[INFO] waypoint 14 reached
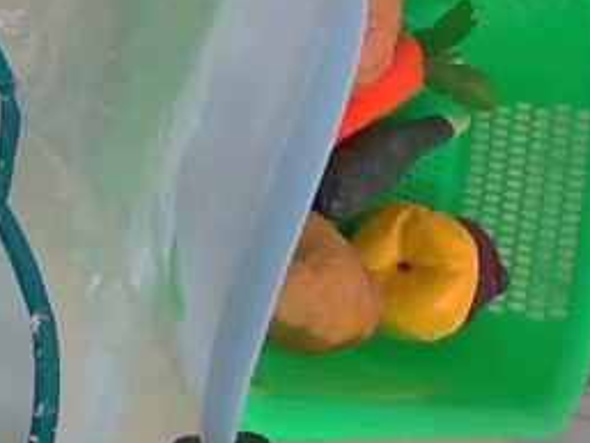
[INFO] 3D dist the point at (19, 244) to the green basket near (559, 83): 15.0 in
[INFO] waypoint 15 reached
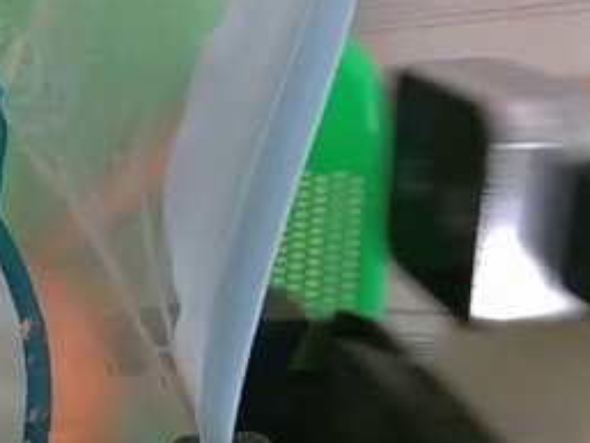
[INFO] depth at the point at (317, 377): 7.5 in
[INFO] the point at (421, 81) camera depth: 6.5 in
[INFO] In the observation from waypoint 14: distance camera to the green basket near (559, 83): 22.7 in
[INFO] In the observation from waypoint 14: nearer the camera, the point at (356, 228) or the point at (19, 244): the point at (19, 244)
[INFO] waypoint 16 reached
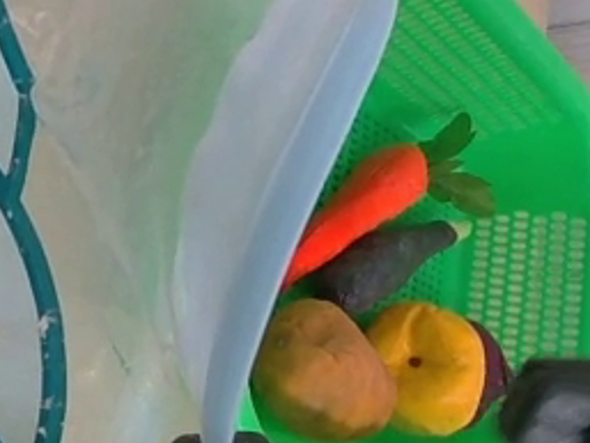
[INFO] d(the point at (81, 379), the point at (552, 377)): 9.7 in
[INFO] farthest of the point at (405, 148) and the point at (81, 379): the point at (405, 148)
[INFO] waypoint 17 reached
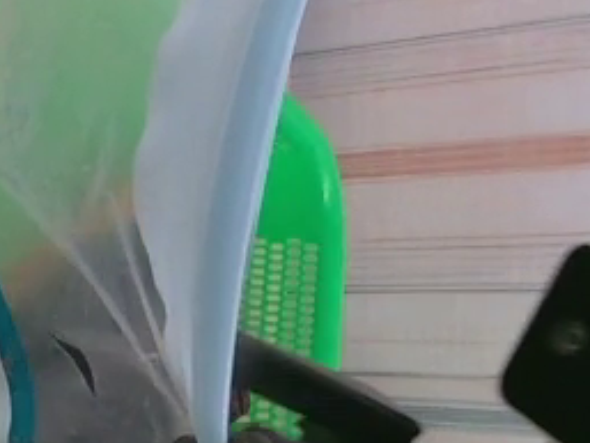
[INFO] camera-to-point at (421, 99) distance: 33.3 in
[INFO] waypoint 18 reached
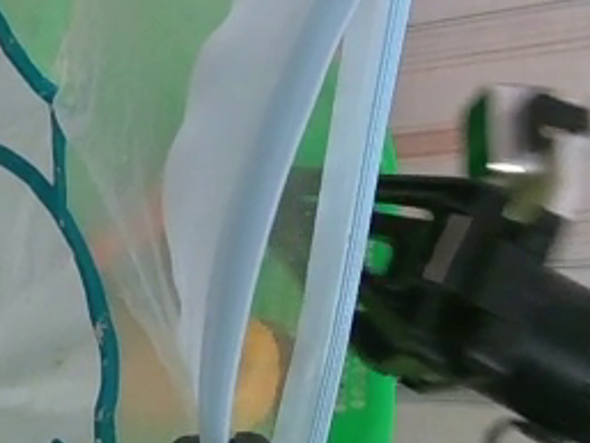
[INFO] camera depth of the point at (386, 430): 23.2 in
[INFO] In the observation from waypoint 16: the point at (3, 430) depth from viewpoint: 12.9 in
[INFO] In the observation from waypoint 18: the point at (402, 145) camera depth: 34.1 in
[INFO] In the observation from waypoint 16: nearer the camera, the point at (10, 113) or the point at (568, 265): the point at (10, 113)
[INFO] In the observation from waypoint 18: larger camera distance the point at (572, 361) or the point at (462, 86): the point at (462, 86)
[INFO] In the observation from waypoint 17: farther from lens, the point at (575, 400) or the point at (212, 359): the point at (575, 400)
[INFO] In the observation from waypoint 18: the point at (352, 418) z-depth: 23.2 in
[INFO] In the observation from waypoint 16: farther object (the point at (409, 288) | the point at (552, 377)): the point at (409, 288)
